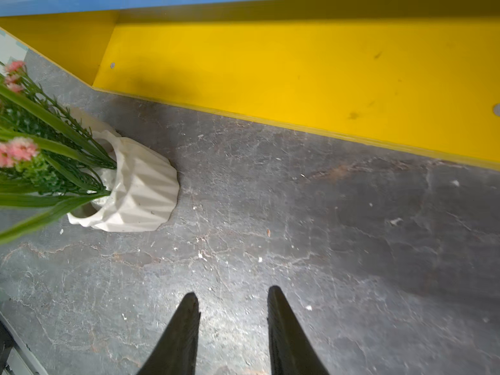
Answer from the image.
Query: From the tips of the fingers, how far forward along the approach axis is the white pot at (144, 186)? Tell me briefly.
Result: Roughly 12.0 cm ahead of the tips.
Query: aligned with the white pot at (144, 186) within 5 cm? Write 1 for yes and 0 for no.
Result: 0
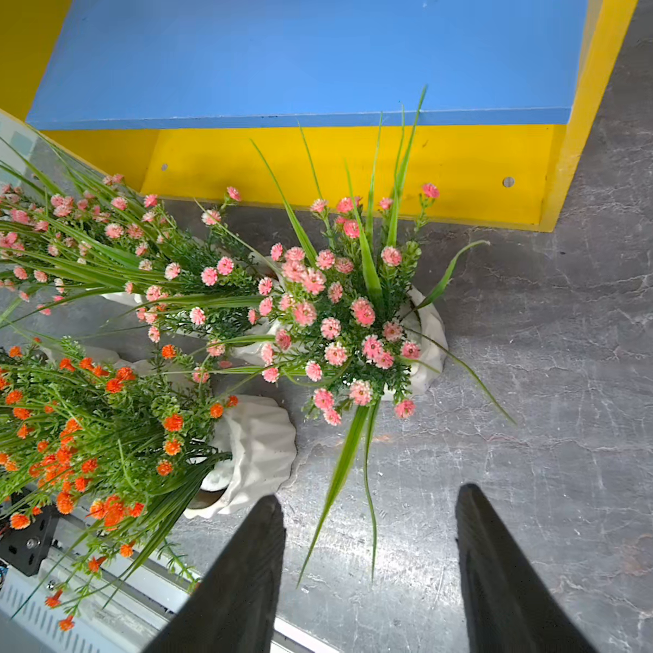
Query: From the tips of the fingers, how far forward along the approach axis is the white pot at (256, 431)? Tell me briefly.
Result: Roughly 16.7 cm ahead of the tips.
